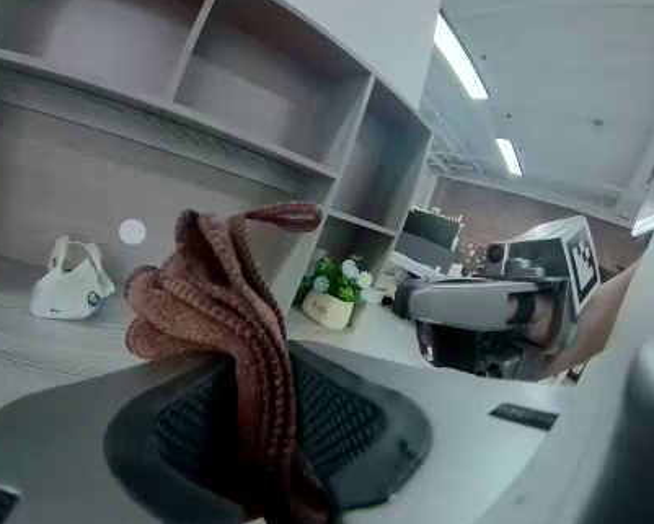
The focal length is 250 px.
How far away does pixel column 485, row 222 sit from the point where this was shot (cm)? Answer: Approx. 415 centimetres
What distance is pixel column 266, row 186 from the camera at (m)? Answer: Approx. 0.49 metres
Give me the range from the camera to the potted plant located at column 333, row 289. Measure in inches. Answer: Approx. 24 inches
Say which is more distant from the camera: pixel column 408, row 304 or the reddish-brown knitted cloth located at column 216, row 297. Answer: Pixel column 408, row 304
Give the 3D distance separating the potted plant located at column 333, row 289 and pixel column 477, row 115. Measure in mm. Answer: Approx. 3466 millimetres
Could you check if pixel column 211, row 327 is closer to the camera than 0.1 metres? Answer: Yes
